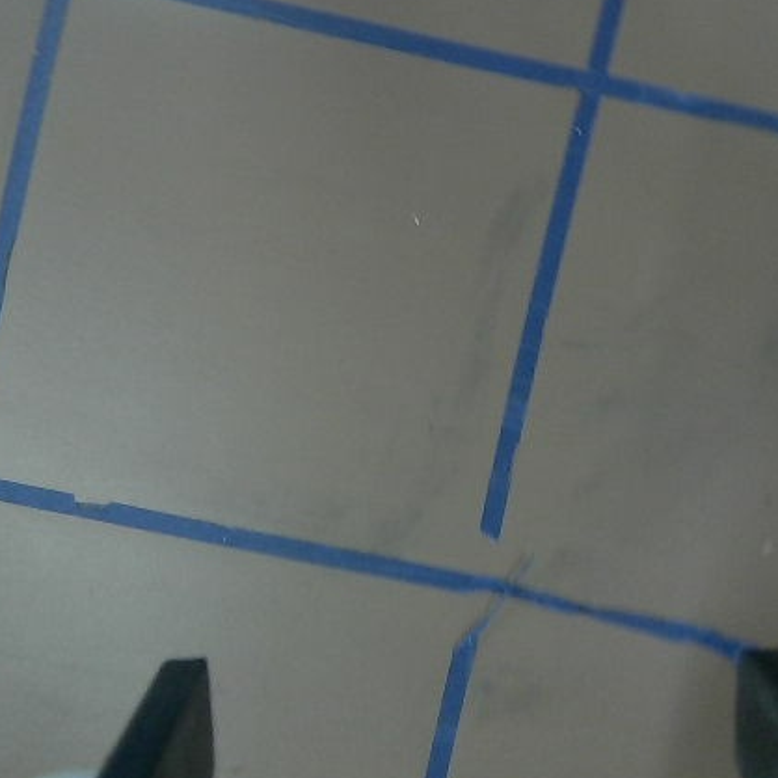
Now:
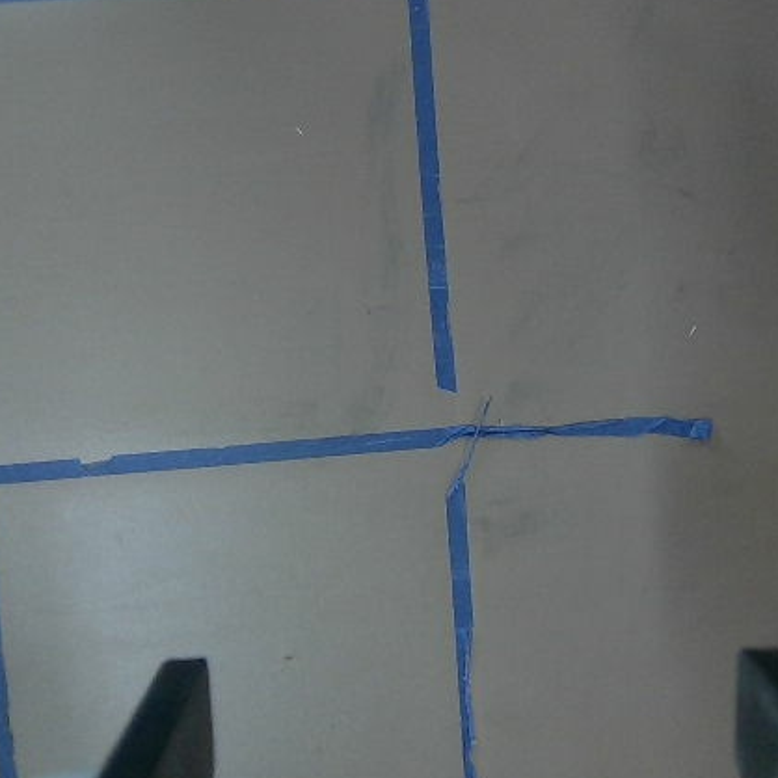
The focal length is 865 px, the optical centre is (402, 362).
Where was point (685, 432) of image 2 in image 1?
[729, 652]
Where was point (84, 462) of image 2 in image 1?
[79, 500]
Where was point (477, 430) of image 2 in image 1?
[508, 588]
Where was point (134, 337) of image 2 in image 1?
[175, 383]
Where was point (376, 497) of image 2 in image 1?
[380, 628]
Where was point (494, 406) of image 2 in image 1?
[533, 567]
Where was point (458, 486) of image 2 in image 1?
[471, 641]
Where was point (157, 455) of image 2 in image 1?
[160, 514]
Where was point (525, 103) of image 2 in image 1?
[662, 260]
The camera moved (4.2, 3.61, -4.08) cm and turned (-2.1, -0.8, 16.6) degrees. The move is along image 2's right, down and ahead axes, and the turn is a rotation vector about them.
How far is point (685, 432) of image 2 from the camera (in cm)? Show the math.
In image 1: (729, 652)
Lens distortion: small
Corrected for the turn = (729, 652) rotated by (2.1, 0.8, -16.6) degrees = (804, 513)
Shift in x = 804 − 685 = 119 px
Pixels from centre = 804 − 402 = 402 px
Depth = (focal length × move right − pixels from centre × move ahead) / shift = (865 × 4.2 − 402 × (-4.08)) / 119 = (3633 − (-1640.16)) / 119 = 5273.16 / 119 = 44.3 cm
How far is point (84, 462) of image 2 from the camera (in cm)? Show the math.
In image 1: (79, 500)
Lens distortion: small
Corrected for the turn = (79, 500) rotated by (2.1, 0.8, -16.6) degrees = (142, 551)
Shift in y = 551 − 462 = 89 px
Pixels from centre = 551 − 362 = 189 px
Depth = (focal length × move down − pixels from centre × move ahead) / shift = (865 × 3.61 − 189 × (-4.08)) / 89 = (3122.65 − (-771.12)) / 89 = 3893.77 / 89 = 43.8 cm
